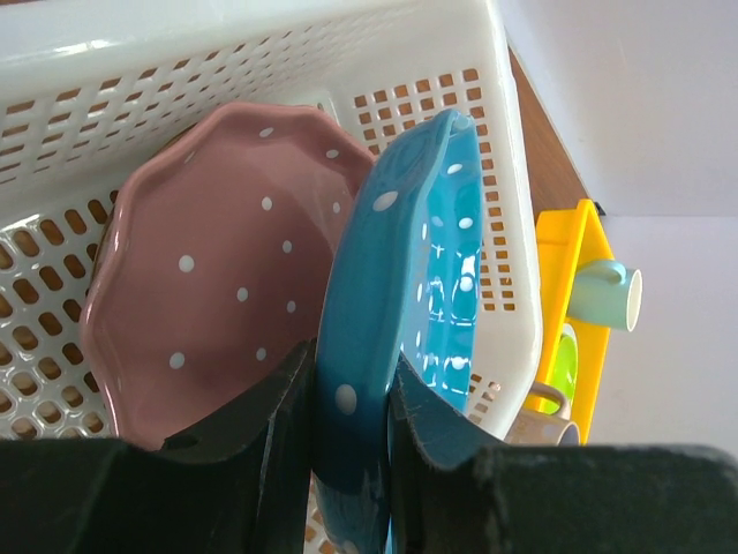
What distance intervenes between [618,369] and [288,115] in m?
0.797

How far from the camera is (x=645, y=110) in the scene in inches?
22.52

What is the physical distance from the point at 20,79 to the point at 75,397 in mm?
145

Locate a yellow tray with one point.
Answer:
(562, 248)

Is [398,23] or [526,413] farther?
[526,413]

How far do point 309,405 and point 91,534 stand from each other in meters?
0.083

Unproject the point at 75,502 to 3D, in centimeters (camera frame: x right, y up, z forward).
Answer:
(-2.1, -1.6, 3.1)

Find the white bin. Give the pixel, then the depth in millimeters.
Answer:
(231, 69), 152 millimeters

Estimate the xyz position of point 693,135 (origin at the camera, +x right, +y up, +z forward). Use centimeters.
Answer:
(42.5, 19.4, 59.5)

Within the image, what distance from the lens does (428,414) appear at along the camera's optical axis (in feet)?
0.287

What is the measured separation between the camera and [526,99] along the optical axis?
1.701 ft

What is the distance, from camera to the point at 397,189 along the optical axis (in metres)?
0.124

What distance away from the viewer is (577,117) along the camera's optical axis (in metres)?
0.619

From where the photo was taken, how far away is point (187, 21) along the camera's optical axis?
0.362 feet

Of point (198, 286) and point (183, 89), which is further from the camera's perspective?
point (198, 286)

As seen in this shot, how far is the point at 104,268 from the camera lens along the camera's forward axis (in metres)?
0.152

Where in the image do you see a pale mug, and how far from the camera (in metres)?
[605, 294], 0.574 metres

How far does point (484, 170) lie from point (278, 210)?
5.03 inches

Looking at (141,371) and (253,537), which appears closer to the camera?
(253,537)

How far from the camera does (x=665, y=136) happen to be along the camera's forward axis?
0.610 metres

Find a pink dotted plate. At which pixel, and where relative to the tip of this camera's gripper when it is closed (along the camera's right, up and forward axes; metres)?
(219, 289), offset (-0.062, 0.021, 0.052)

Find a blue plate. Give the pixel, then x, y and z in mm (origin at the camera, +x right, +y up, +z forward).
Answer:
[398, 254], at (6, 7, 115)
